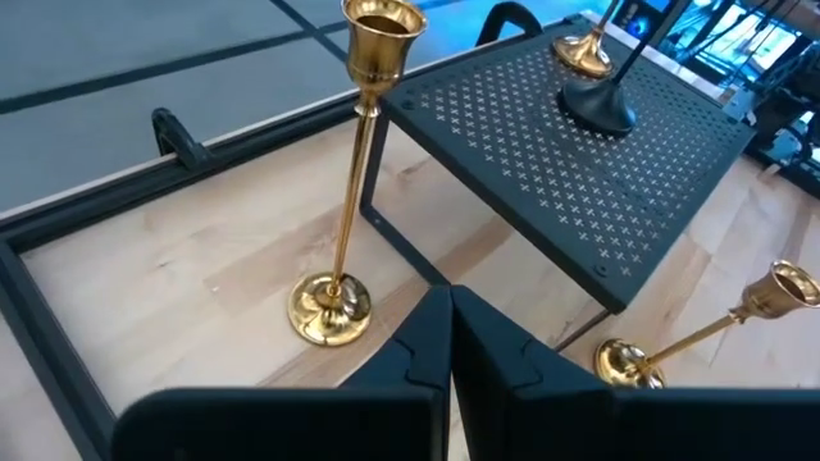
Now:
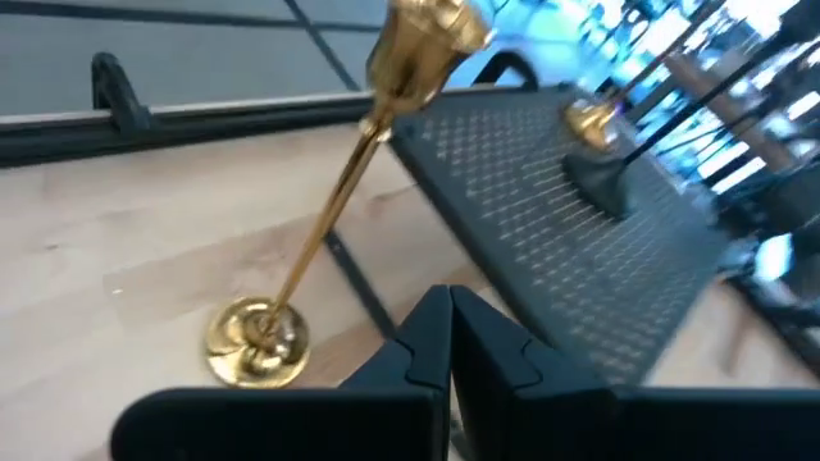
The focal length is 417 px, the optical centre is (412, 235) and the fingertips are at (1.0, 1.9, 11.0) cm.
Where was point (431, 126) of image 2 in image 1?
[427, 95]
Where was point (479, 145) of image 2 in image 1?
[475, 100]
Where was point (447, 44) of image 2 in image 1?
[396, 35]
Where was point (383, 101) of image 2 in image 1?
[366, 88]
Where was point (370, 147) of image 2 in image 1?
[367, 126]
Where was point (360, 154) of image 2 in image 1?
[361, 135]
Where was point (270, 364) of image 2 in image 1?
[343, 320]
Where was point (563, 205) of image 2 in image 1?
[563, 135]
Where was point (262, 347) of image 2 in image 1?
[333, 308]
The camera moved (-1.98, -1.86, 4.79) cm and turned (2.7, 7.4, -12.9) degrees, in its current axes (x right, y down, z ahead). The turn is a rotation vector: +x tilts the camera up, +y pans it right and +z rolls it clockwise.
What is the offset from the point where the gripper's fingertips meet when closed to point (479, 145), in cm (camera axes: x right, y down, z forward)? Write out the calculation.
Match in image 1: (475, 100)
Lens distortion: small
Corrected for the turn = (475, 100) rotated by (-2.7, -7.4, 12.9) degrees = (446, 134)
Shift in x = 446 - 479 = -33 px
Pixels from centre = 446 - 412 = 34 px
Depth = (focal length * move right - pixels from centre * move ahead) / shift = (417 * (-1.98) - 34 * 4.79) / (-33) = (-825.66 - 162.86) / (-33) = -988.52 / (-33) = 30.0 cm
Right of the camera = (x - centre x) * depth / focal length = (479 - 412) * 30.0 / 417 = 4.8 cm
Down from the camera = (y - centre y) * depth / focal length = (145 - 235) * 30.0 / 417 = -6.5 cm
Offset = (right, down, depth) - fingertips = (4.8, -6.5, 30.0) - (1.0, 1.9, 11.0) = (3.8, -8.4, 19.0) cm
If I closed now, would that point be between the fingertips? no
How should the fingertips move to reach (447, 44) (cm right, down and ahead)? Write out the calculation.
Match in image 1: (396, 35)
Lens distortion: small
Corrected for the turn = (396, 35) rotated by (-2.7, -7.4, 12.9) degrees = (385, 53)
Shift in x = 385 - 447 = -62 px
Pixels from centre = 385 - 412 = -27 px
Depth = (focal length * move right - pixels from centre * move ahead) / shift = (417 * (-1.98) - (-27) * 4.79) / (-62) = (-825.66 - (-129.33)) / (-62) = -696.33 / (-62) = 11.2 cm
Right of the camera = (x - centre x) * depth / focal length = (447 - 412) * 11.2 / 417 = 0.9 cm
Down from the camera = (y - centre y) * depth / focal length = (44 - 235) * 11.2 / 417 = -5.1 cm
Offset = (right, down, depth) - fingertips = (0.9, -5.1, 11.2) - (1.0, 1.9, 11.0) = (-0.1, -7.0, 0.2) cm
If I closed now, would that point be between the fingertips? no
